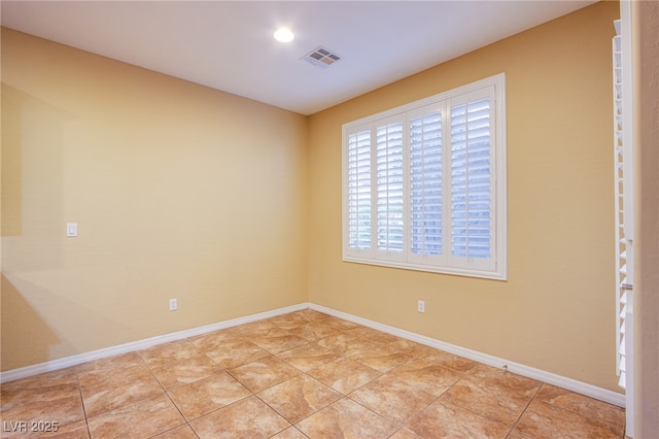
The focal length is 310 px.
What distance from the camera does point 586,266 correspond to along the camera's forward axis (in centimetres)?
224

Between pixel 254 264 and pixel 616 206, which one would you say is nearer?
pixel 616 206

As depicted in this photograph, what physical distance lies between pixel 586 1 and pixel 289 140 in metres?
3.24

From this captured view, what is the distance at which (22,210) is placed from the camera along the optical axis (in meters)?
2.52

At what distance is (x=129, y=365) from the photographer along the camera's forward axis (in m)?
2.72

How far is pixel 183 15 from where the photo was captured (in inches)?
91.7

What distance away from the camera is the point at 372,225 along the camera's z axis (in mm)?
3719

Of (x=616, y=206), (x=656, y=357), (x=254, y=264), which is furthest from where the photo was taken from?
(x=254, y=264)

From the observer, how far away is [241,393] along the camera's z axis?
2.28 metres

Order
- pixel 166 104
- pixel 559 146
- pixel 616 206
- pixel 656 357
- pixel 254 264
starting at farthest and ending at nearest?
pixel 254 264 → pixel 166 104 → pixel 559 146 → pixel 616 206 → pixel 656 357

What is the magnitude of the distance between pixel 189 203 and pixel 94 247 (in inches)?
37.5

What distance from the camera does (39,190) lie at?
2.59m

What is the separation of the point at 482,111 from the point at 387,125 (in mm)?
1040

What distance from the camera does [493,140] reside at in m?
2.66

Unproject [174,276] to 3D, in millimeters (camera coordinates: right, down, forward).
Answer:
(-1644, 606, 3320)

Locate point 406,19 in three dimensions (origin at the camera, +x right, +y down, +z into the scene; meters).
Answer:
(0.58, -1.52, 2.38)

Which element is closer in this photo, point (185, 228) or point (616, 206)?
point (616, 206)

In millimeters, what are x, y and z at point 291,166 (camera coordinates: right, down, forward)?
(-528, -745, 4398)

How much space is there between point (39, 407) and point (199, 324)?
4.80 ft

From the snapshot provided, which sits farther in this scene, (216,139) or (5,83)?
(216,139)

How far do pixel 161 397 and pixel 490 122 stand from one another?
3.36 metres

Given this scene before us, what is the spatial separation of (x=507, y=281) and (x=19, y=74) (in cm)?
432

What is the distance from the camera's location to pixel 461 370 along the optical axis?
103 inches
